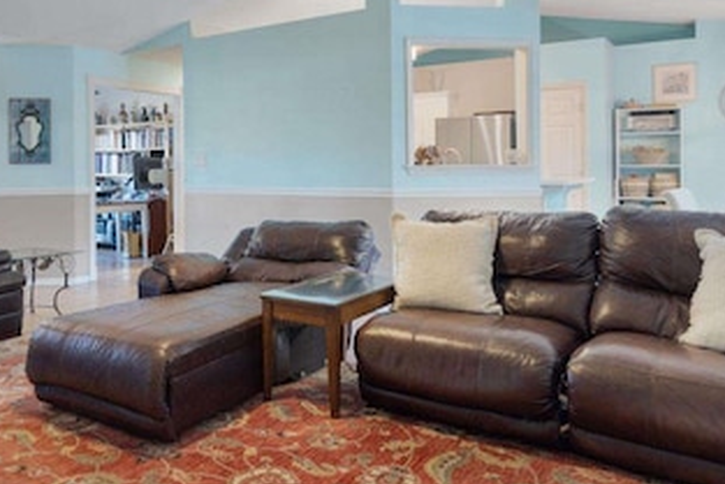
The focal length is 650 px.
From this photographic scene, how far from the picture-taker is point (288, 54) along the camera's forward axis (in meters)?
5.61

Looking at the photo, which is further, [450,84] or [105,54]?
[450,84]

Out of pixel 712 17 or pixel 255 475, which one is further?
pixel 712 17

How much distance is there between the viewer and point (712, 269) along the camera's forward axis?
9.47 feet

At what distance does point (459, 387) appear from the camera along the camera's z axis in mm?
2821

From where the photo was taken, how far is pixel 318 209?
5645 millimetres

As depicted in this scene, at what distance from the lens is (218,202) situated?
241 inches

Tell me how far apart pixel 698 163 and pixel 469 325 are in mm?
5688

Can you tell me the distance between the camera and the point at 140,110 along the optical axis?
8528 mm

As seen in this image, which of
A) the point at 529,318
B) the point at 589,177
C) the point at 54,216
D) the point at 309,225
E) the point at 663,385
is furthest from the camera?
the point at 589,177

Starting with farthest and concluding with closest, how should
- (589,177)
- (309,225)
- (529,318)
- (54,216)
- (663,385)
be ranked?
(589,177), (54,216), (309,225), (529,318), (663,385)

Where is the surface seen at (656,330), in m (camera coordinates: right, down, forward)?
(1.21, 0.34, 3.05)

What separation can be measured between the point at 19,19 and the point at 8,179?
165cm

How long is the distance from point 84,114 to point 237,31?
6.02 ft

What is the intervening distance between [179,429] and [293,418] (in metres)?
0.55

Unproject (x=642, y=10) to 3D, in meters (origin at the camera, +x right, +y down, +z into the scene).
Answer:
(2.88, -2.47, 7.10)

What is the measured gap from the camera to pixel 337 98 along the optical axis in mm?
5437

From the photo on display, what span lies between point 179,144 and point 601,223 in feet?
16.0

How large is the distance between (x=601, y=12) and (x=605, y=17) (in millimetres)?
279

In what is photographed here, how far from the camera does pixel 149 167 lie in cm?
824

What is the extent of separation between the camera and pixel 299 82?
5578 millimetres

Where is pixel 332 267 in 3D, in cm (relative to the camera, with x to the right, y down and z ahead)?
(-20, 13, 388)

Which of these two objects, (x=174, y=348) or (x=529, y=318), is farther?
(x=529, y=318)
